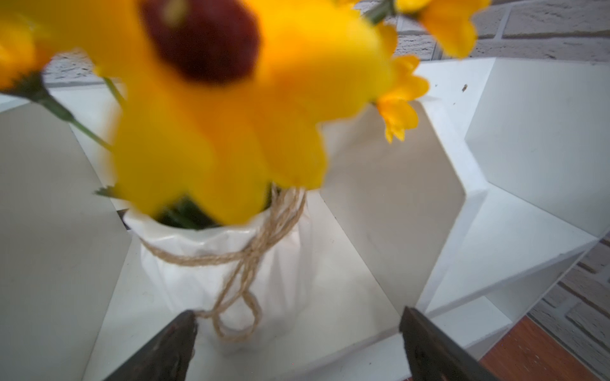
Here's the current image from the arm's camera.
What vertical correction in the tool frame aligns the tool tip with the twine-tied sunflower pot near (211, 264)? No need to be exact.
2 cm up
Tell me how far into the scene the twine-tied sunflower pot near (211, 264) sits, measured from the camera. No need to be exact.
9 cm
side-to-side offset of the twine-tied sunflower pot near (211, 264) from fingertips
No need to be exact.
4 cm left
